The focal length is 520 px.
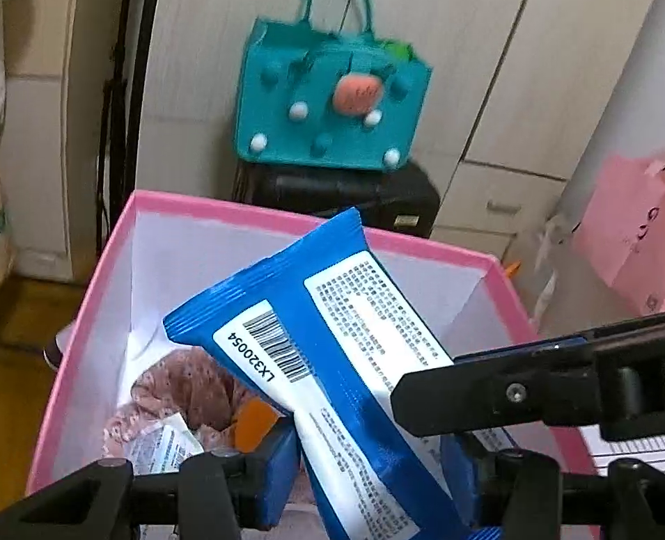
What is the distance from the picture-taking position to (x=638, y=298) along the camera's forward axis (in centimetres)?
88.5

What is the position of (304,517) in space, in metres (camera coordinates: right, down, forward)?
(-0.013, 0.103, 0.200)

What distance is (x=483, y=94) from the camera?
1018 millimetres

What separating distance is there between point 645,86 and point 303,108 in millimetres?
820

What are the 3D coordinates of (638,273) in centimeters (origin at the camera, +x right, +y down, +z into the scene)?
(59.8, -0.3, 89.6)

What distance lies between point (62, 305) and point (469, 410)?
123.5cm

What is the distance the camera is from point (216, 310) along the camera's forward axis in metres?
0.157

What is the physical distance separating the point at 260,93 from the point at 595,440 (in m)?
0.627

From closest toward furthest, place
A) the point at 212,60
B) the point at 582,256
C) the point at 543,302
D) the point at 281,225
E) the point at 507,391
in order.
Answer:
the point at 507,391 < the point at 281,225 < the point at 212,60 < the point at 582,256 < the point at 543,302

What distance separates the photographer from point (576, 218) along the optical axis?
1187mm

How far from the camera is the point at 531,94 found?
1038mm

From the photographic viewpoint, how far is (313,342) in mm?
157

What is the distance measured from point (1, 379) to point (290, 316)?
105.2 cm

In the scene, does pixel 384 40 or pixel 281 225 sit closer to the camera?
pixel 281 225

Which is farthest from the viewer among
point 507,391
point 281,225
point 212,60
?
point 212,60

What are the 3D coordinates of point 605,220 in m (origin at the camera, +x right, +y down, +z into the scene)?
(0.578, -0.113, 0.996)

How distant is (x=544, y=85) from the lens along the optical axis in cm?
102.9

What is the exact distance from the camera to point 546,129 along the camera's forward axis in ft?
3.621

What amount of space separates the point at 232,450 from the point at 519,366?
0.501ft

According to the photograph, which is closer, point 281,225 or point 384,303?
point 384,303

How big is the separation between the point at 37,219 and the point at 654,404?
4.076 feet

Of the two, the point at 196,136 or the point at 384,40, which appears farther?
the point at 196,136

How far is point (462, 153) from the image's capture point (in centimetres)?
110.5
